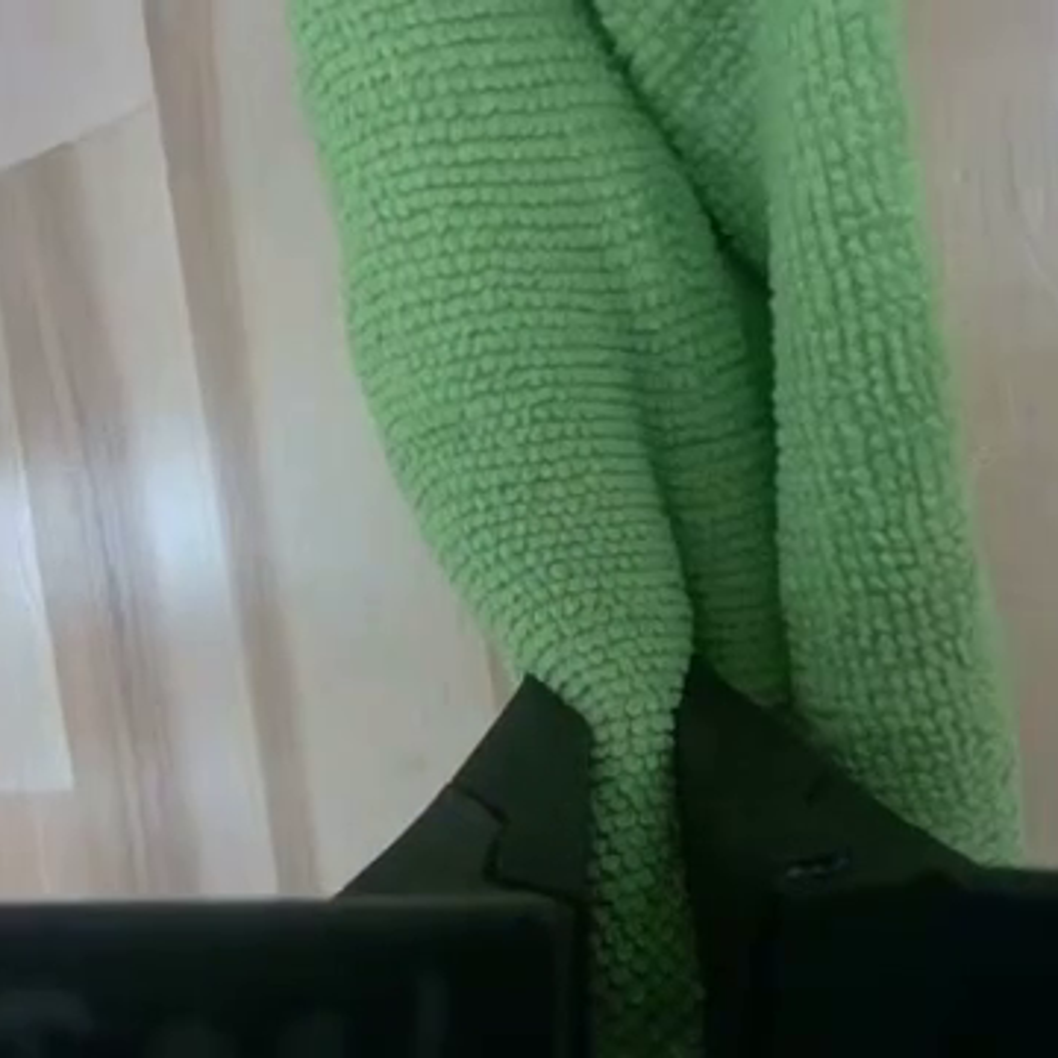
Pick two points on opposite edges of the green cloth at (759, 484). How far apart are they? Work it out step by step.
Physical size: about 5.2 cm
Opposite edges: (430, 538), (952, 453)
Size in pixels = sqrt((952 - 430)^2 + (538 - 453)^2) = 529 px
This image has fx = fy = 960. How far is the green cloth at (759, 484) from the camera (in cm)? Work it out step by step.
Distance = focal length * physical size / size in pixels = 960 * 5.2 / 529 = 9.4 cm
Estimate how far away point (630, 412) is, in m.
0.099
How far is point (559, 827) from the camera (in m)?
0.068
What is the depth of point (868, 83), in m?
0.091
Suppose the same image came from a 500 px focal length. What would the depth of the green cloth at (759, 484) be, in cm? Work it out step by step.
Distance = focal length * physical size / size in pixels = 500 * 5.2 / 529 = 4.9 cm
